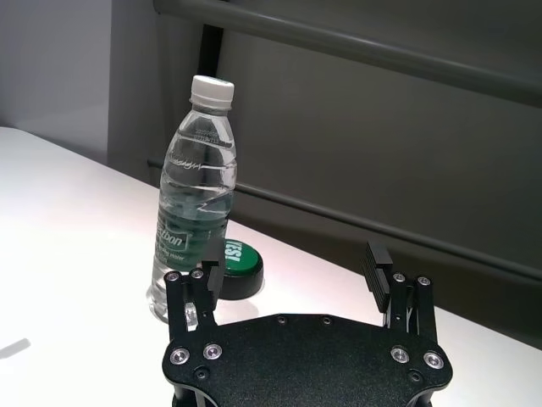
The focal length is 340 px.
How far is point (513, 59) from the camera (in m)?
0.72
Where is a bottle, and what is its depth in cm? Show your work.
Location: (200, 165)
Opposite edges: (159, 194), (230, 206)
Apparent size = √((230 - 159)² + (206 - 194)²) = 72 px
Actual size ≈ 5.3 cm
Depth = focal length · actual size / apparent size = 340 · 5.3 / 72 = 25.0 cm
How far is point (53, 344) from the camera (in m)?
0.26
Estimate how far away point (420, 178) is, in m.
0.85
